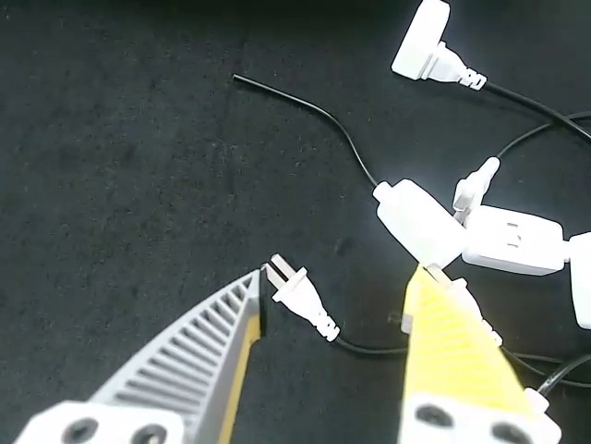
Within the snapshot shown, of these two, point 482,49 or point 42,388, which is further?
point 482,49

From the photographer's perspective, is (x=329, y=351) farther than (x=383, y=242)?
No

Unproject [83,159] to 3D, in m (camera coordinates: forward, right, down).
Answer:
(0.259, -0.124, -0.035)

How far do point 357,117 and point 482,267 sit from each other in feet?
0.394

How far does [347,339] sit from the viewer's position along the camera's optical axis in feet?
0.739

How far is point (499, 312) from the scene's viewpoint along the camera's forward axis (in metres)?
0.233

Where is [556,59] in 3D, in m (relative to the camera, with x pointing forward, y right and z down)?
(0.300, 0.193, -0.112)

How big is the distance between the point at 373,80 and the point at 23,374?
26.9cm

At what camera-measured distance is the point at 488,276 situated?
240 millimetres

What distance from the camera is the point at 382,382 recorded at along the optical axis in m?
0.218

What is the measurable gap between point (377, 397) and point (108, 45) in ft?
0.916

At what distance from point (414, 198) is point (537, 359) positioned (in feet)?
0.350

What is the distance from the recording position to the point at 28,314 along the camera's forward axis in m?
0.225

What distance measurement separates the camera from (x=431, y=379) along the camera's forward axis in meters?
0.093

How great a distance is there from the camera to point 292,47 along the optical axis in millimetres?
295

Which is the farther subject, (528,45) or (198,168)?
(528,45)

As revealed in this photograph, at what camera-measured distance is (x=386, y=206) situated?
237 millimetres

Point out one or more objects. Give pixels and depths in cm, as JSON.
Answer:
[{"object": "loose two-prong plug", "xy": [298, 296], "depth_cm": 22.2}]
